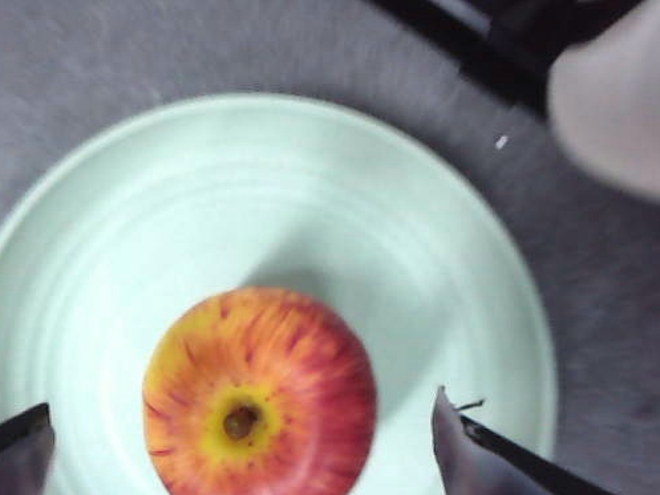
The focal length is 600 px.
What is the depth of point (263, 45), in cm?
22.6
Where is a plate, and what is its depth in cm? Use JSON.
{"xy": [213, 194], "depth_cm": 22.2}
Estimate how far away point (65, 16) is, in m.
0.231
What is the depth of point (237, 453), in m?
0.159
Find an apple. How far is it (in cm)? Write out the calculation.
Pixel: (259, 389)
Endpoints: (144, 410), (376, 410)
Span in pixels = 376 - 144 = 232 px
Actual span ≈ 6.4 cm
Distance = focal length × actual span / span in pixels = 600 × 6.4 / 232 = 16.6 cm
